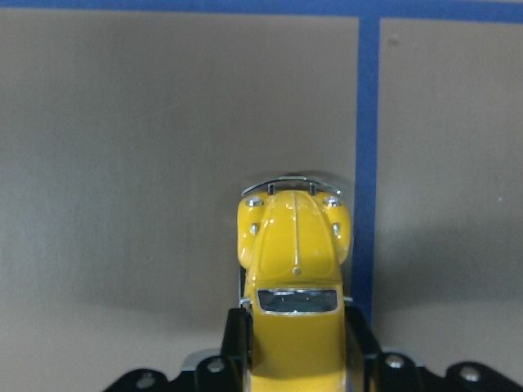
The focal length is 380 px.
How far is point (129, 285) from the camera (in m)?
0.17
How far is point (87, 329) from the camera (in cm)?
17.4
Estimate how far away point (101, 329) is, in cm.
17.5
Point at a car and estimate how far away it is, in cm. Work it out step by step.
Pixel: (295, 230)
Opposite edges: (243, 284), (341, 284)
Span in pixels = 341 - 243 = 98 px
Physical span ~ 3.7 cm
Distance = focal length * physical span / span in pixels = 380 * 3.7 / 98 = 14.3 cm
